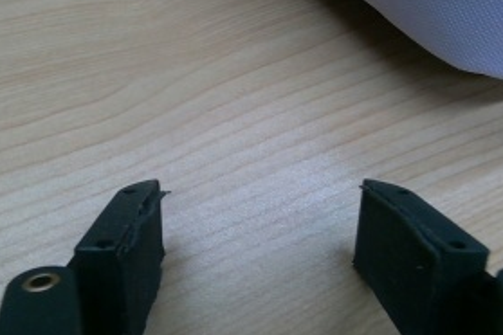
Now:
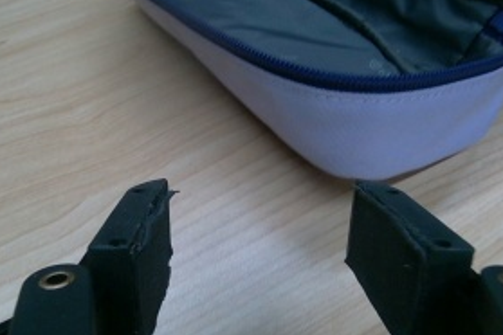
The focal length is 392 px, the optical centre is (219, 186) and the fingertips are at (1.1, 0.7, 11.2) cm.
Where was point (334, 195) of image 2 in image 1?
[445, 101]
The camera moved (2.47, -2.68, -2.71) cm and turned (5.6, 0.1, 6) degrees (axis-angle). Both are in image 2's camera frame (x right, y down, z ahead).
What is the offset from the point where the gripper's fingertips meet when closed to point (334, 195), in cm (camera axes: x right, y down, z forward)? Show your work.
Same point in image 1: (445, 101)
Lens distortion: small
With the camera's turn undone = (445, 101) rotated by (-5.6, -0.1, -6) degrees = (432, 118)
Disparity in x = 432 - 334 = 98 px
Pixels from centre = 432 - 219 = 213 px
Depth = (focal length · move right - pixels from centre · move ahead) / disparity = (392 · 2.47 - 213 · (-2.71)) / 98 = (968.24 - (-577.23)) / 98 = 1545.47 / 98 = 15.8 cm
Right of the camera = (x - centre x) · depth / focal length = (334 - 219) · 15.8 / 392 = 4.6 cm
Down from the camera = (y - centre y) · depth / focal length = (195 - 186) · 15.8 / 392 = 0.4 cm
Offset = (right, down, depth) - fingertips = (4.6, 0.4, 15.8) - (1.1, 0.7, 11.2) = (3.5, -0.3, 4.6) cm
Between the fingers? no
